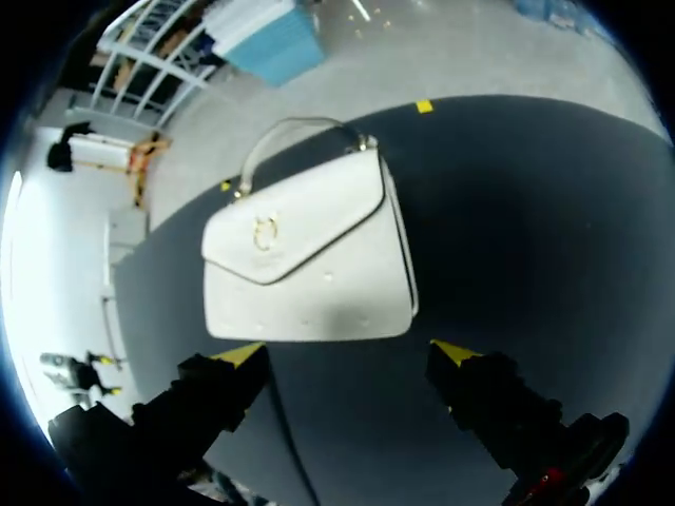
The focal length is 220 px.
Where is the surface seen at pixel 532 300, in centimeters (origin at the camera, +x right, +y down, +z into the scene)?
(16.0, 3.4, 14.1)

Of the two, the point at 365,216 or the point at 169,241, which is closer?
the point at 365,216

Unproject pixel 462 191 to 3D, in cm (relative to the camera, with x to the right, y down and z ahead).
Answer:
(9.9, -6.0, 16.6)

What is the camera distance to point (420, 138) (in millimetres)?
178

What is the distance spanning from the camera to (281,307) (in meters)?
0.162

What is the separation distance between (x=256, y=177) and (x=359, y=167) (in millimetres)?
167

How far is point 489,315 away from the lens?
0.515 feet

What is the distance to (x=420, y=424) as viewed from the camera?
0.573ft

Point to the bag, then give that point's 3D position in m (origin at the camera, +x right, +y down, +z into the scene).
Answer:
(307, 254), at (-0.026, -0.005, 0.151)

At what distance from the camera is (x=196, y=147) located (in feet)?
5.103

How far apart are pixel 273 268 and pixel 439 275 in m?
0.132

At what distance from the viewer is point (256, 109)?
1.260m

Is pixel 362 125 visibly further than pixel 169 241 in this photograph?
No

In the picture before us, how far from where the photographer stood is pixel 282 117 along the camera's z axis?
3.825ft

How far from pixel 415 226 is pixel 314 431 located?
0.868 ft

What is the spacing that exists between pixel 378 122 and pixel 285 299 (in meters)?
0.187

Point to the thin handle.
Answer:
[301,131]

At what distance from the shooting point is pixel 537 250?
0.459 feet

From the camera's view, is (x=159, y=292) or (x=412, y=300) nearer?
(x=412, y=300)
